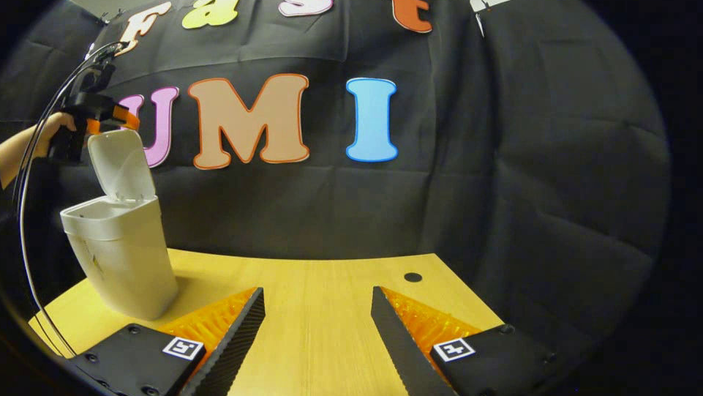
Operator: Range to the point at (x=298, y=324)? Roughly is fine. Reply in plain English.
Robot: Along the camera's viewing axis, the point at (x=298, y=324) is 45 centimeters out.
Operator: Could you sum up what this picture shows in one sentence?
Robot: A wide-angle view past two black-and-orange gripper fingers shows a wooden table with a white lidded bin, a hand holding a device at the left, and colourful letters on a black cloth backdrop.
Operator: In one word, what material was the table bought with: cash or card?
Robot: Unknown
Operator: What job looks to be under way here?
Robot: Someone seems to be opening the lid of a white bin with a hand-held gripper.
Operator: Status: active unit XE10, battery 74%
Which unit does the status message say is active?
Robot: Unit XE10
Operator: distance from camera to the white bin at (x=121, y=263)? Roughly is fine. Reply in plain English.
Robot: The estimated depth of the white bin at (x=121, y=263) from the camera is 26 centimeters.
